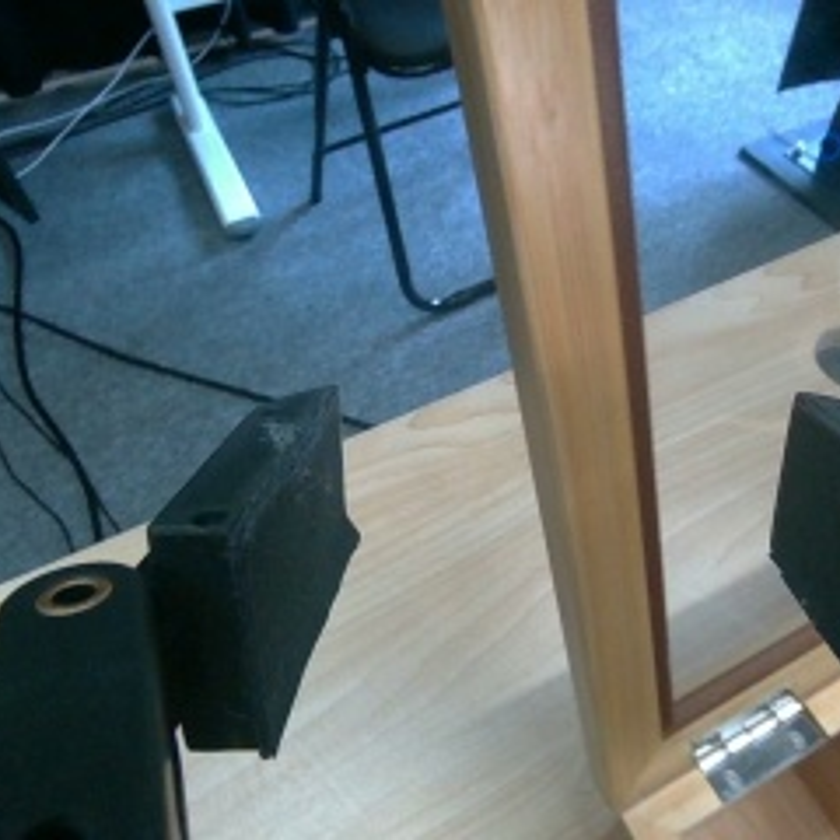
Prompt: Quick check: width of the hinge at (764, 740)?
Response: Approximately 0.8in

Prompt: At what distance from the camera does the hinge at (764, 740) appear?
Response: Approximately 8.7in

